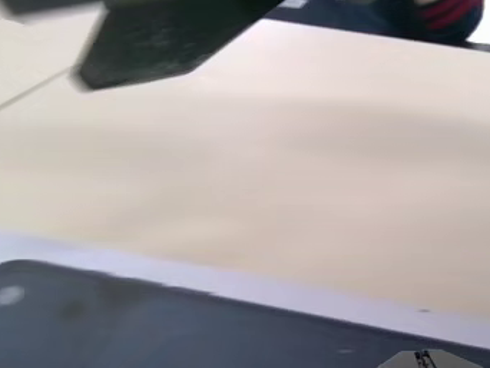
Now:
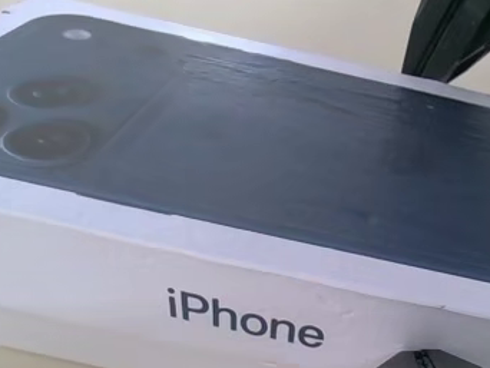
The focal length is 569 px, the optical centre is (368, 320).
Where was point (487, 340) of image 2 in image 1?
out of view
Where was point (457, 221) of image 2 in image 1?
out of view
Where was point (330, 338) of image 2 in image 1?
out of view
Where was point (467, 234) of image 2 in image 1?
out of view
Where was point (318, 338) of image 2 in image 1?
out of view
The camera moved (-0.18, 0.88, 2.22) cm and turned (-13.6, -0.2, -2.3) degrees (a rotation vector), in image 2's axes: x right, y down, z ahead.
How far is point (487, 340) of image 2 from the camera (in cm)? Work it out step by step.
In image 1: out of view, so can't triangulate
Depth ≈ 9.5 cm
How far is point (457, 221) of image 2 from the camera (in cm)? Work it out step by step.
In image 1: out of view, so can't triangulate
Depth ≈ 11.0 cm
